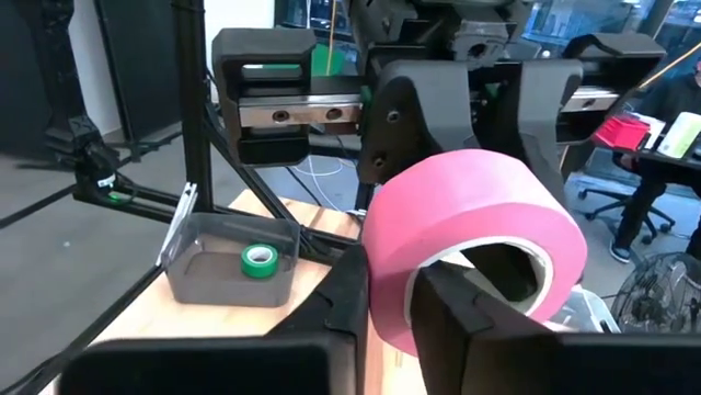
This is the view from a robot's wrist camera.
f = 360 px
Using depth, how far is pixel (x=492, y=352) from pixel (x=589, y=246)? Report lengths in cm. 305.7
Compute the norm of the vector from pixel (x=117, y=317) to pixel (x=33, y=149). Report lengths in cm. 248.2
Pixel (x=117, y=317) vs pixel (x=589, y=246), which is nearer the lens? pixel (x=117, y=317)
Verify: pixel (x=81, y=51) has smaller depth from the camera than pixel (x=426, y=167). no
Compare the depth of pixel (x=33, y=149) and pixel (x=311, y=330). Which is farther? pixel (x=33, y=149)
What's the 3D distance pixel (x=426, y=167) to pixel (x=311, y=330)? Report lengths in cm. 5.0
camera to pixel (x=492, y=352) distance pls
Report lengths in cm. 5.1
